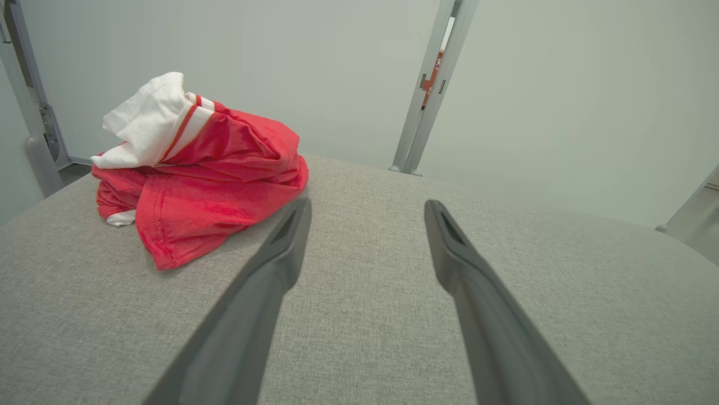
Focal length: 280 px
point (x=492, y=237) camera depth: 36 cm
point (x=71, y=76) camera depth: 66 cm
point (x=622, y=369) camera depth: 23 cm
